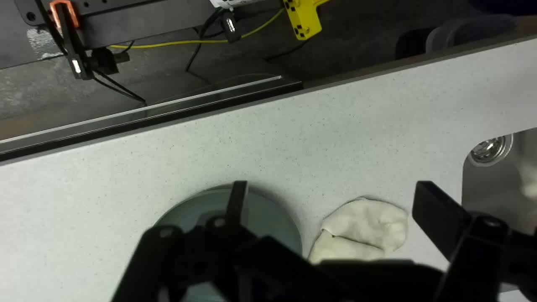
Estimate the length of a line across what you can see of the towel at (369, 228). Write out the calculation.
Actual size ≈ 15.9 cm
Edges: (321, 231), (407, 226)
Size in pixels = sqrt((407 - 321)^2 + (231 - 226)^2) = 86 px
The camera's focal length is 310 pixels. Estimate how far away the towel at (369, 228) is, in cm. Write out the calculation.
Distance from the camera = focal length * actual size / size in pixels = 310 * 15.9 / 86 = 57.3 cm
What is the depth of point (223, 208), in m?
0.489
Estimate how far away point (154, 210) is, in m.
0.481
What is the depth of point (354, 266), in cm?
9.5
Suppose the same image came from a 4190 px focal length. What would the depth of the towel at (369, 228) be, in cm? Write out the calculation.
Distance from the camera = focal length * actual size / size in pixels = 4190 * 15.9 / 86 = 774.7 cm
